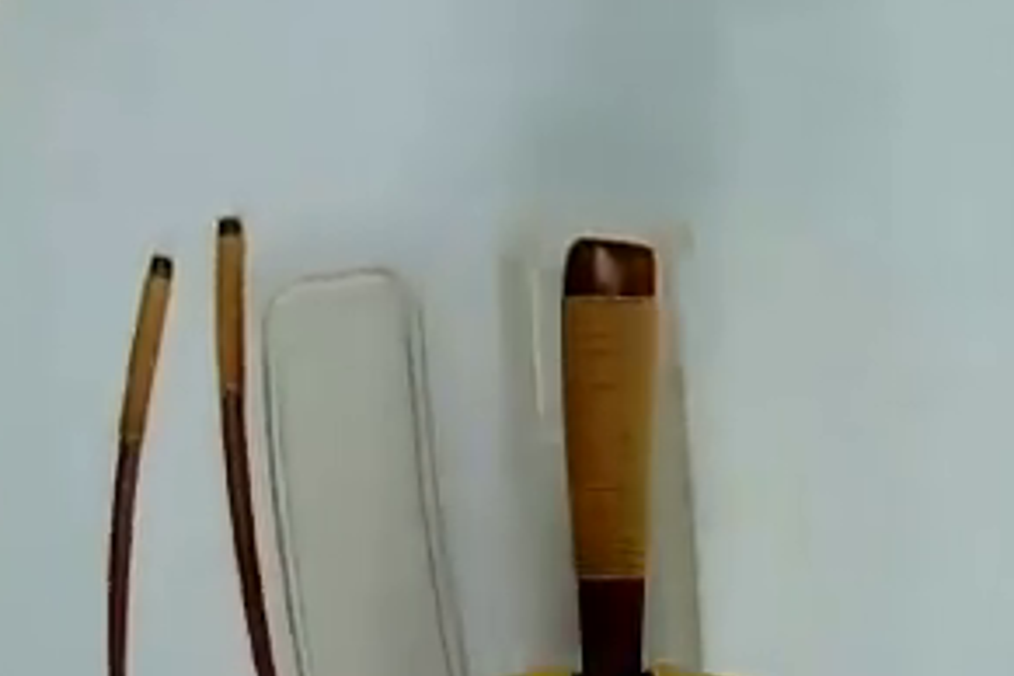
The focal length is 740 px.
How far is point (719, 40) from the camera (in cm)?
25.8
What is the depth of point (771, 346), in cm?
23.7
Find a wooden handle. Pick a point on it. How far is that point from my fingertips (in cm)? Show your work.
Where the fingertips would meet: at (658, 645), depth ≈ 12.8 cm
Wooden handle: at (611, 311), depth ≈ 12.3 cm
Ahead = object depth − fingertip depth = 12.3 − 12.8 = -0.5 cm
Right of the fingertips ≈ -0.9 cm
Down from the fingertips ≈ -6.1 cm
Straight-line distance = √(ahead² + right² + down²) = √((-0.5)² + (-0.9)² + (-6.1)²) = 6.2 cm
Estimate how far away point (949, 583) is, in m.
0.224
